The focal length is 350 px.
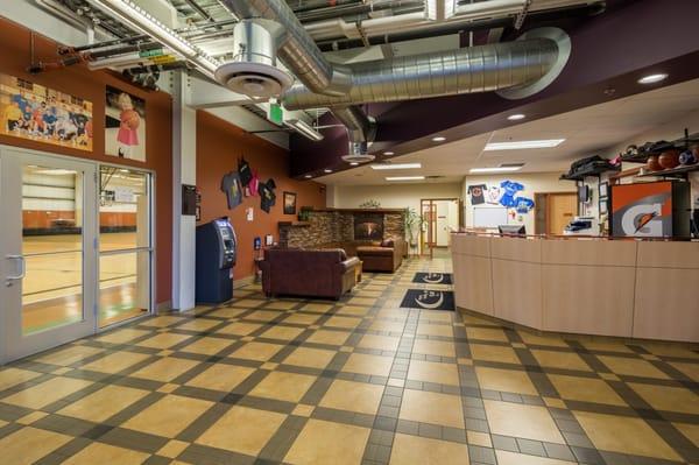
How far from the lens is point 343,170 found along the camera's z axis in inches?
330

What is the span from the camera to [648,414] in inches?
95.8

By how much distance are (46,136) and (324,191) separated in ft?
30.0

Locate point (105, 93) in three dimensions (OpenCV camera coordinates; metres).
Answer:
(-2.95, -1.68, 4.22)

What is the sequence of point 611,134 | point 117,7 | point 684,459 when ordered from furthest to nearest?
point 611,134 > point 117,7 > point 684,459

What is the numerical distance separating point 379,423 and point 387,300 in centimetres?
363

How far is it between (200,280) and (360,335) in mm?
2974

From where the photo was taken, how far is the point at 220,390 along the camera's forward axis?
2777 mm

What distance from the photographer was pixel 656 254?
365cm

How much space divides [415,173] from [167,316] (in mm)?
7185

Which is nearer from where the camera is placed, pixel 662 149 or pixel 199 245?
pixel 662 149

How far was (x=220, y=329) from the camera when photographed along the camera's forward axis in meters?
4.36

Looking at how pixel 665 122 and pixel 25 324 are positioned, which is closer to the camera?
pixel 25 324

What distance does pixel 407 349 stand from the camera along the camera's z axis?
370 centimetres

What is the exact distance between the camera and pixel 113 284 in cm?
614

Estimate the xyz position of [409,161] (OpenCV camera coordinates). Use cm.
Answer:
(135, -159, 782)

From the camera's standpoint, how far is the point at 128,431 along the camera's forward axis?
2246mm

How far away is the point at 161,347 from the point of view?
3.71 m

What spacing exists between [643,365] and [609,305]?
740mm

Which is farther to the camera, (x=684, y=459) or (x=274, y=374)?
(x=274, y=374)

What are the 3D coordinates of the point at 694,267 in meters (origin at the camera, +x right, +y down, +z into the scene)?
(3.54, 0.36, 3.57)

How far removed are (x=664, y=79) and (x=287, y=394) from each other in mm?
4071

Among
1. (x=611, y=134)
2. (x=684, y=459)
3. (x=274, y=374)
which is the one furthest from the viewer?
(x=611, y=134)
